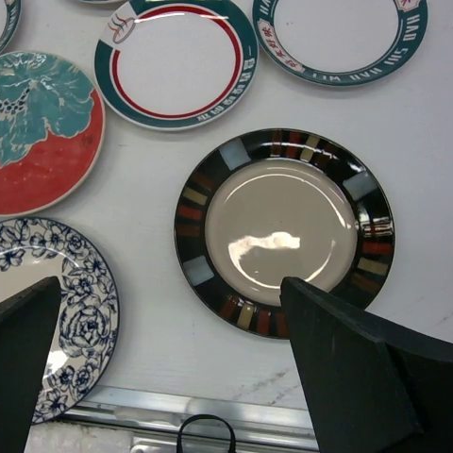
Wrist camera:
Query: Is the gripper located left or right of the floral plate at (19,132) in the camera view? Return JSON.
Result: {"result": "right"}
Query: The floral plate at (19,132) stays where it is. Does the top plate at (176,61) need to move up or down in the image to get there? Return JSON.
Result: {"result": "down"}
Query: If the robot picked up the floral plate at (19,132), which horizontal direction would it need to carry it to reach the top plate at (176,61)? Return JSON.
Result: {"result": "right"}
